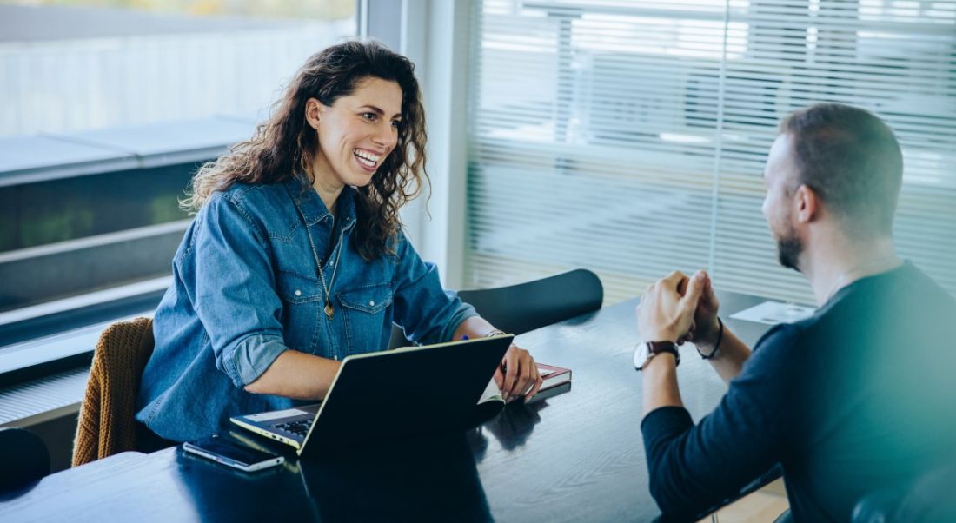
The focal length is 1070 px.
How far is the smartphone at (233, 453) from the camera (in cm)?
172.5
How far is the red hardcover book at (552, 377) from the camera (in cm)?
220.9
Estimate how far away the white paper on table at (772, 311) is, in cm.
287.1
